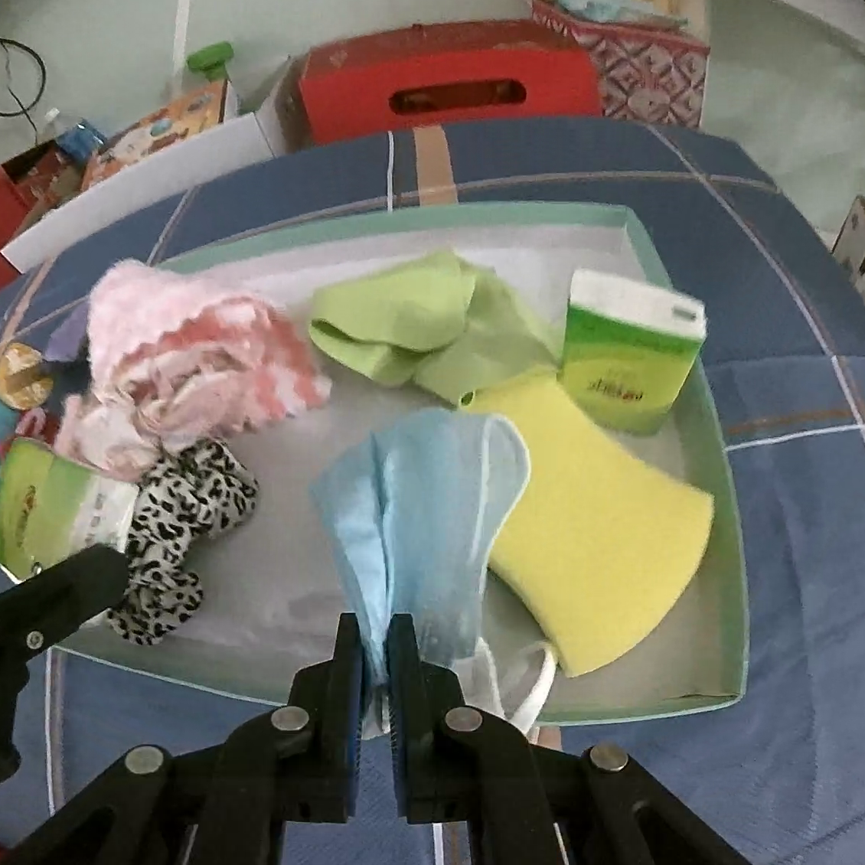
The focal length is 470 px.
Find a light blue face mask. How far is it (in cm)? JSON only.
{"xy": [413, 507], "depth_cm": 13.1}
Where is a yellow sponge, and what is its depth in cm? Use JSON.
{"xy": [600, 545], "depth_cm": 13.1}
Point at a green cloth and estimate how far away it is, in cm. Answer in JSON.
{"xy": [439, 321], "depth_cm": 19.1}
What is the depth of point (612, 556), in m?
0.129
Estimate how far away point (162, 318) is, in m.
0.181
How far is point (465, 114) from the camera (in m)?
0.373
